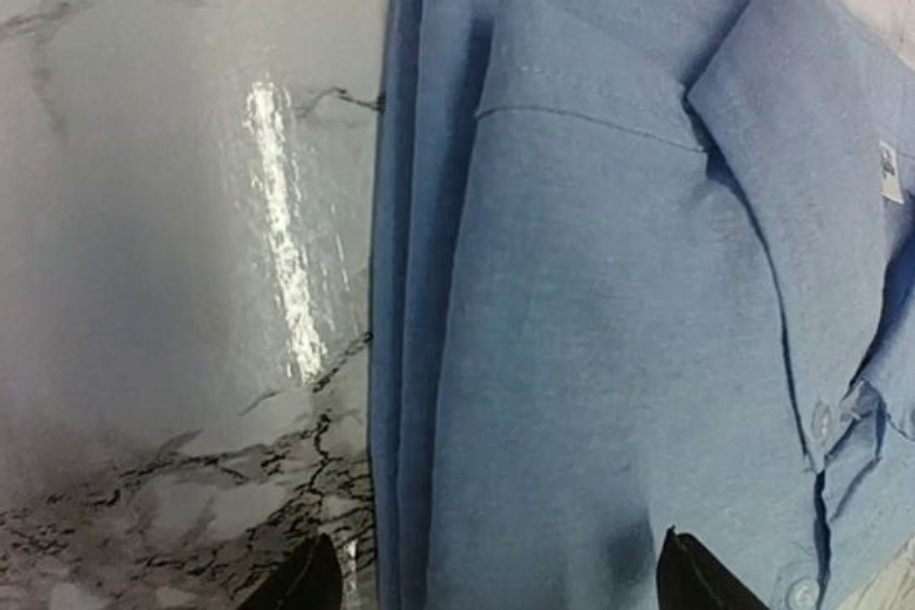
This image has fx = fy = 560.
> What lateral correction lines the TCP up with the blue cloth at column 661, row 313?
3.1 cm to the right.
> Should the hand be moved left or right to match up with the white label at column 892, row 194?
Right, no doubt.
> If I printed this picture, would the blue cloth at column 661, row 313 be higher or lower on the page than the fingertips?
The blue cloth at column 661, row 313 is higher in the picture.
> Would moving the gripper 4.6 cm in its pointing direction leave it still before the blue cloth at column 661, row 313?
No
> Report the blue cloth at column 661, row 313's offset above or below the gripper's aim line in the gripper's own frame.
Move 3.8 cm up.
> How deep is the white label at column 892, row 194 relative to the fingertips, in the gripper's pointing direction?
8.4 cm or so.
